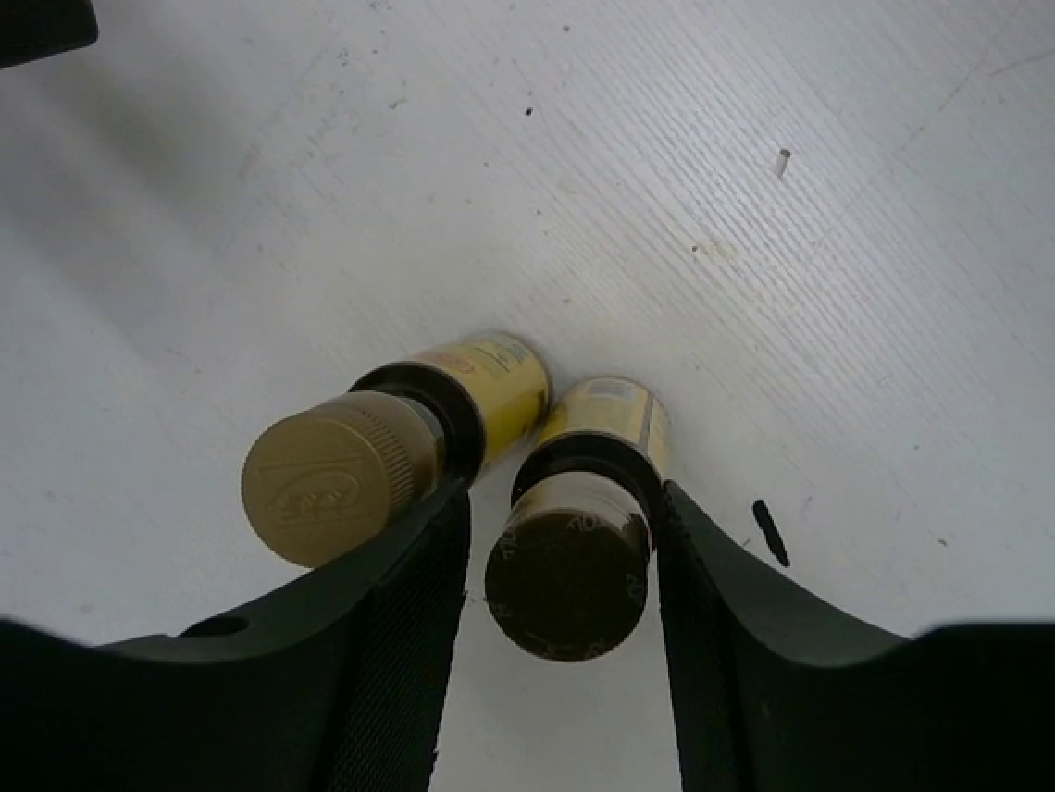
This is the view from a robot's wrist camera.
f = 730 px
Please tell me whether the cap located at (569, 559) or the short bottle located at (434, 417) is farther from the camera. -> short bottle
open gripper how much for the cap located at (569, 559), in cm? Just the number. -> 2.7
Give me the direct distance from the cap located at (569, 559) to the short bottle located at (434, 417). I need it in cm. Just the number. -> 5.3
